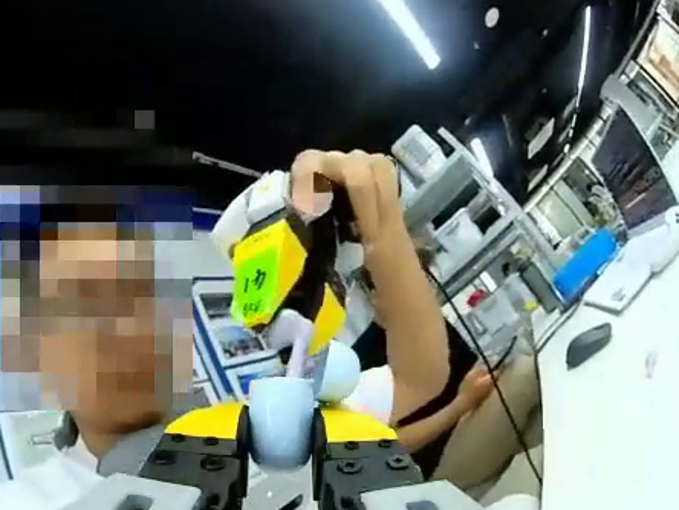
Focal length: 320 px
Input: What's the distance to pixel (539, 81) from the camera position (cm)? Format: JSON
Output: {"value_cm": 346.0}
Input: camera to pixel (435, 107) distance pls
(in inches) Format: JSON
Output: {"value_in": 123.9}
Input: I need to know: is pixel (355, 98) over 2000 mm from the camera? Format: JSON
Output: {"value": true}
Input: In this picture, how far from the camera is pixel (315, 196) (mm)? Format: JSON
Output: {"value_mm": 178}
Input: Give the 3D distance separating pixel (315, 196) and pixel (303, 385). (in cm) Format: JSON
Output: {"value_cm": 10.6}
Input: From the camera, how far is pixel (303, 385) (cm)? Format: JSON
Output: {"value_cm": 10.7}
